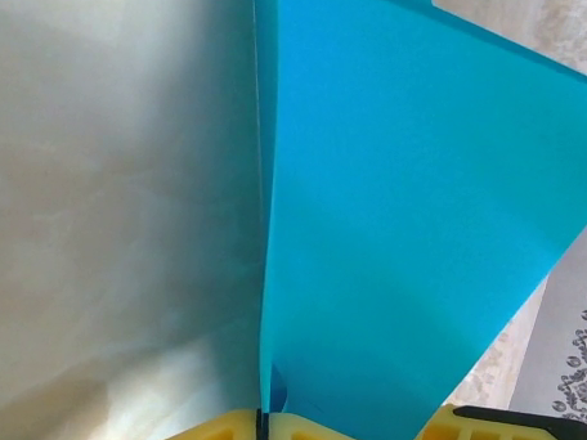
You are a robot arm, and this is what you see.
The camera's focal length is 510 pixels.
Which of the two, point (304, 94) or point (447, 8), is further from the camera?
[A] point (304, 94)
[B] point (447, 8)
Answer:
B
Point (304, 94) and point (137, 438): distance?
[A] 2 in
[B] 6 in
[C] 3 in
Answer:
C
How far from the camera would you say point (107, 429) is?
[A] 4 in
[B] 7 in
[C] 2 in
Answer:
A
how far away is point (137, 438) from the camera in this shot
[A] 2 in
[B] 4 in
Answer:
B
